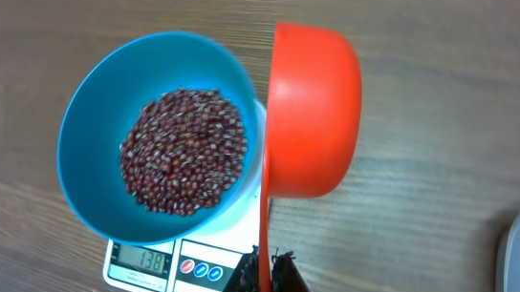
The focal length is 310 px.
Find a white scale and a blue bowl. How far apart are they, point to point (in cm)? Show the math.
White scale: at (177, 272), depth ≈ 28.9 cm
Blue bowl: at (168, 60), depth ≈ 27.2 cm
Offset in the image plane ≈ 19.3 cm
Depth offset = 28.9 − 27.2 = 1.7 cm
Total distance = √(offset in the image plane² + depth offset²) = √(19.3² + 1.7²) = 19.4 cm
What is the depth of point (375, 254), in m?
0.28
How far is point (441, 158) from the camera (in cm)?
28.2
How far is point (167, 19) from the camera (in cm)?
38.4
